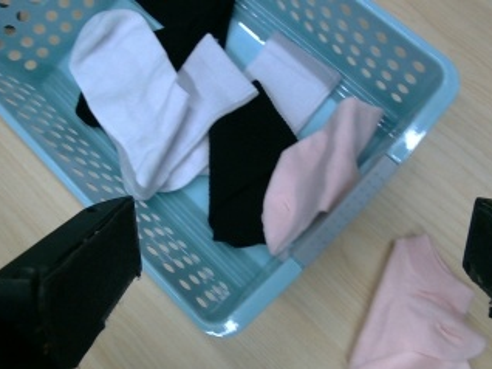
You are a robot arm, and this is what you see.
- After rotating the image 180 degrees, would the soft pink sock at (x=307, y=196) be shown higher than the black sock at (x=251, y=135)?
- Yes
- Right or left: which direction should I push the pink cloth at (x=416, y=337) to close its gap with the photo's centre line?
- Left
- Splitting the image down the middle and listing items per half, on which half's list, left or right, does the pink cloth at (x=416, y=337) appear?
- Right
